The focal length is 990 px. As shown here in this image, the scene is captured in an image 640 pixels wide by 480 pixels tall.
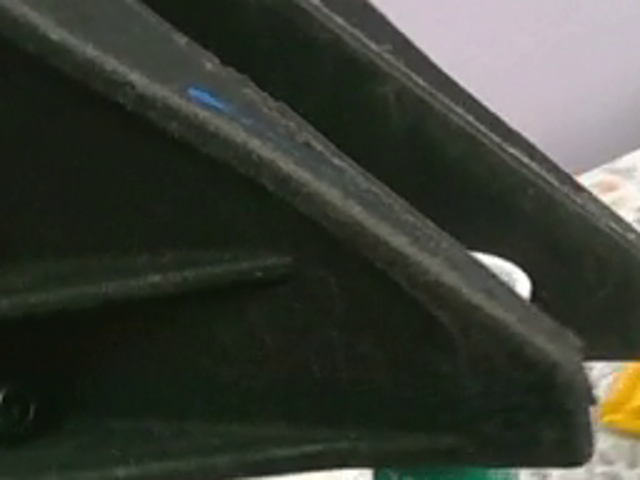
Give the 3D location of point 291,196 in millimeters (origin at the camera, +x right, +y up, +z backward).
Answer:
(-3, 4, -102)

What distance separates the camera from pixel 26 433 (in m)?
0.127

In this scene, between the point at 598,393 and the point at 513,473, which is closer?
the point at 513,473

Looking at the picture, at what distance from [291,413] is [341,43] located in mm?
44

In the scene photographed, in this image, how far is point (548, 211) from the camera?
116 mm

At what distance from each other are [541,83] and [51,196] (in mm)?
758

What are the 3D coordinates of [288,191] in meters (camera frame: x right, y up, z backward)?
(-0.003, 0.005, -0.102)

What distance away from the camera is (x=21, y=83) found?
0.114 m

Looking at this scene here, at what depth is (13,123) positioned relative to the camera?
0.116m

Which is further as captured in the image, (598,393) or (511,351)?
(598,393)

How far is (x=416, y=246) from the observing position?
0.328 ft

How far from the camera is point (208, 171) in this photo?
0.107 meters

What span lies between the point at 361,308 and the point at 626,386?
534 millimetres

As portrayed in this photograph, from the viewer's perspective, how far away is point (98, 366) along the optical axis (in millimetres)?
124

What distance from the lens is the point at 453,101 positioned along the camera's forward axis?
0.120 metres

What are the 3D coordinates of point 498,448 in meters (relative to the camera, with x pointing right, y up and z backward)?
(0.019, -0.022, -0.103)

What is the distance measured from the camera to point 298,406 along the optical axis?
0.112 m

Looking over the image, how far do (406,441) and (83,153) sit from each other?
47mm

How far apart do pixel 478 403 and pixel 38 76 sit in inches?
2.28

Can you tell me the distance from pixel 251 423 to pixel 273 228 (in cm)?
2.5
